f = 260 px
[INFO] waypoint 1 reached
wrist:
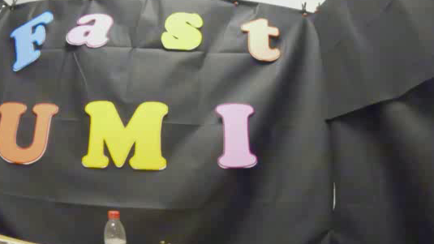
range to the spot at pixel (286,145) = 109.4 centimeters.
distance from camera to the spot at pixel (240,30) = 124.0 centimeters.
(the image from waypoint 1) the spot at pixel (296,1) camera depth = 137.7 centimeters.
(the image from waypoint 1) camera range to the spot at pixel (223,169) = 105.0 centimeters.
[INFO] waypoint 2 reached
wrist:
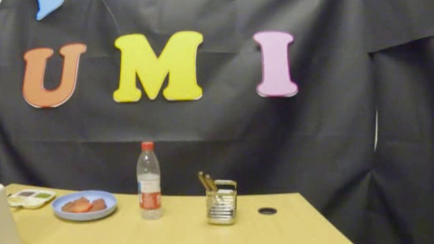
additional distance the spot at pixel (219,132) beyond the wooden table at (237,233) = 44.7 centimeters.
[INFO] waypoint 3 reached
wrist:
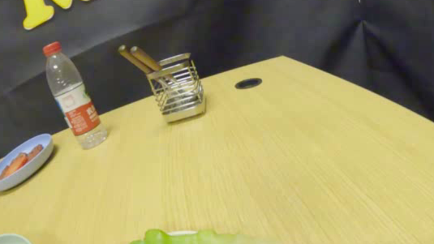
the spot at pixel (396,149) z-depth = 23.3 centimeters.
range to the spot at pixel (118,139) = 46.5 centimeters.
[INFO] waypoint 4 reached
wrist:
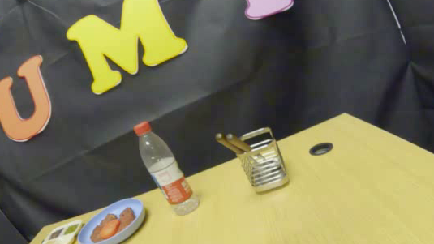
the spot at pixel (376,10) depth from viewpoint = 69.5 centimeters.
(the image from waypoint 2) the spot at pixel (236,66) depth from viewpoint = 100.9 centimeters.
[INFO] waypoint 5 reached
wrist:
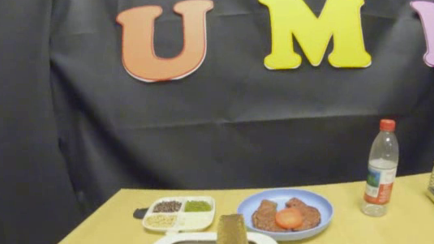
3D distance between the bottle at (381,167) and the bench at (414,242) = 19.4 centimeters.
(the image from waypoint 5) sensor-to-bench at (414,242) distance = 32.4 centimeters.
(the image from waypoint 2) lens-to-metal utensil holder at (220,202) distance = 63.9 centimeters.
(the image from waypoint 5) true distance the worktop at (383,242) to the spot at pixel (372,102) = 55.2 centimeters.
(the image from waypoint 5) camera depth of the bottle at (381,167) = 44.3 centimeters.
